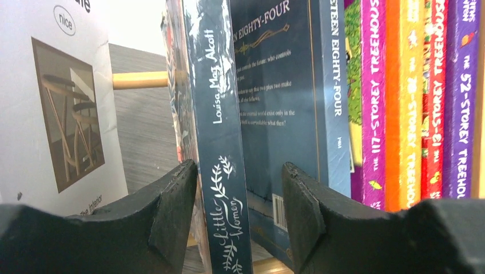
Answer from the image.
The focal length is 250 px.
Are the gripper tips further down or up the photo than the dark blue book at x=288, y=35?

Down

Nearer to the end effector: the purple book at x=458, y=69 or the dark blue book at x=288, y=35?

The dark blue book

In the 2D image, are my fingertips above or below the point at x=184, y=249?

Above

